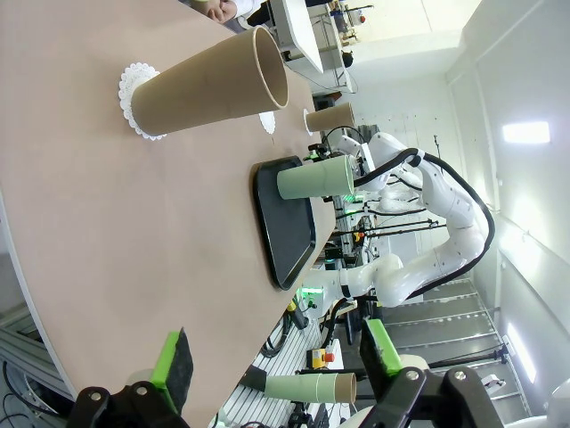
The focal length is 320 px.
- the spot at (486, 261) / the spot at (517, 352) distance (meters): 1.62
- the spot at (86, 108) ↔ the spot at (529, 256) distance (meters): 3.90
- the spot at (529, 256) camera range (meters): 2.81
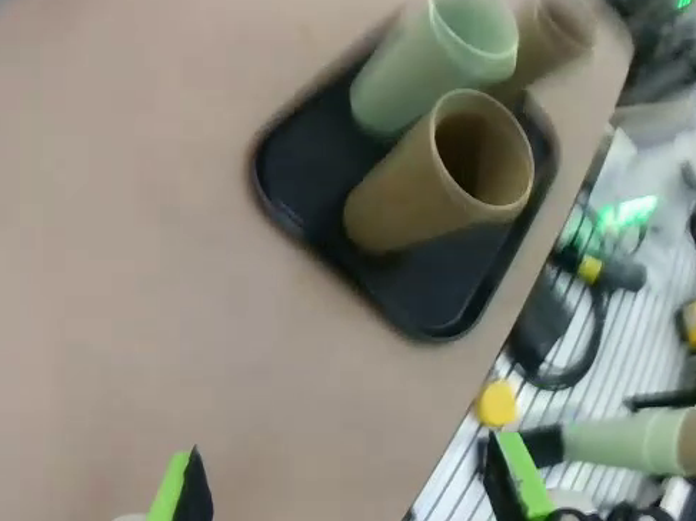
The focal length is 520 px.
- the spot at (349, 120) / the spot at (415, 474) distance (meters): 0.33
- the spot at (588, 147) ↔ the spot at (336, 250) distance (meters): 0.41
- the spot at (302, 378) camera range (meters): 0.41
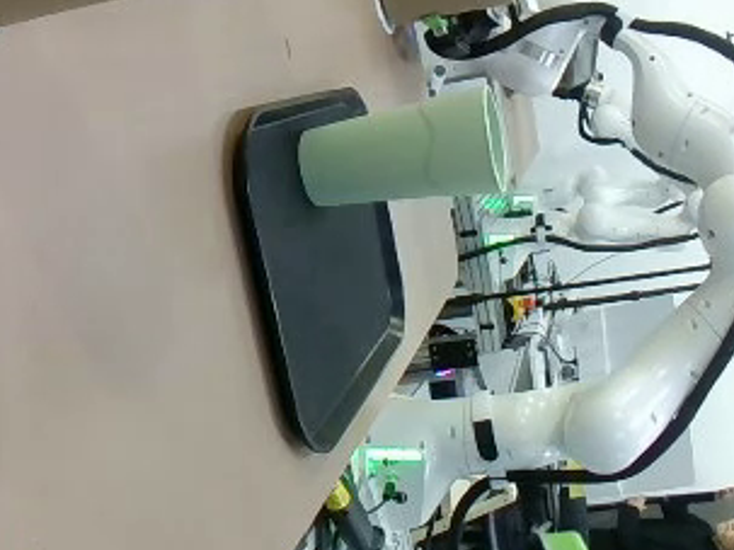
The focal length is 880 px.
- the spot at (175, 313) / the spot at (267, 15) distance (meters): 0.30
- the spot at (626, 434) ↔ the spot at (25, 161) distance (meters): 0.89
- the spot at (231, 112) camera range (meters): 0.60
